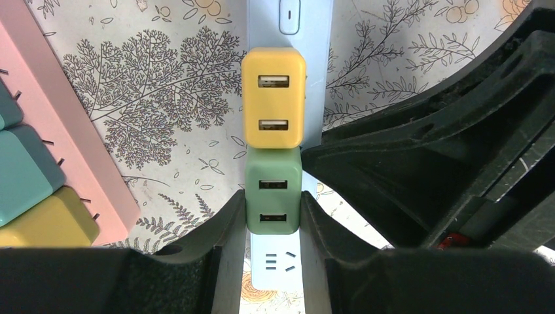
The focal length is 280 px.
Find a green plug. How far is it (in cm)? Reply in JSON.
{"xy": [274, 167], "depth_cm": 12.1}
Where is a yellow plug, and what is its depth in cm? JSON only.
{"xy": [274, 65], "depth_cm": 10.9}
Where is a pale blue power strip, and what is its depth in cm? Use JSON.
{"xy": [288, 23], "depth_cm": 14.1}
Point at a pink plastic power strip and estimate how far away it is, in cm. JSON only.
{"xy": [54, 114], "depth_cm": 15.9}
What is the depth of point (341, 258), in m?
0.067
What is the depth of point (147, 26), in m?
0.167
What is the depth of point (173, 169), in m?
0.205
